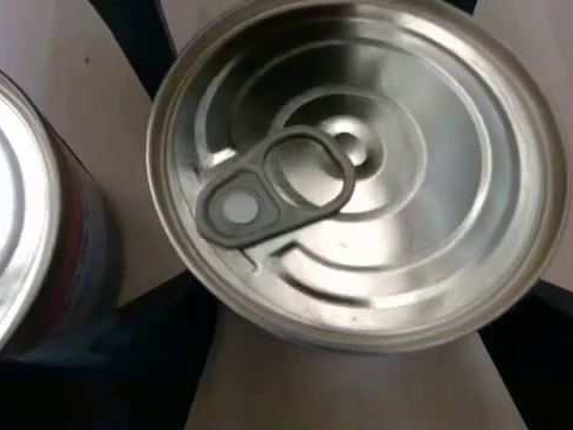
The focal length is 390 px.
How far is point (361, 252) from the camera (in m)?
0.079
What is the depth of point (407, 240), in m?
0.080
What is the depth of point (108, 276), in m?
0.116
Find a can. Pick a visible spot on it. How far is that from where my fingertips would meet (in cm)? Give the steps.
Where the fingertips would meet: at (337, 281), depth ≈ 10.9 cm
Can: at (388, 275), depth ≈ 7.7 cm
Ahead = object depth - fingertip depth = 7.7 - 10.9 = -3.2 cm
Right of the fingertips ≈ 0.7 cm
Down from the fingertips ≈ -0.7 cm
Total distance = √(ahead² + right² + down²) = √((-3.2)² + 0.7² + (-0.7)²) = 3.3 cm
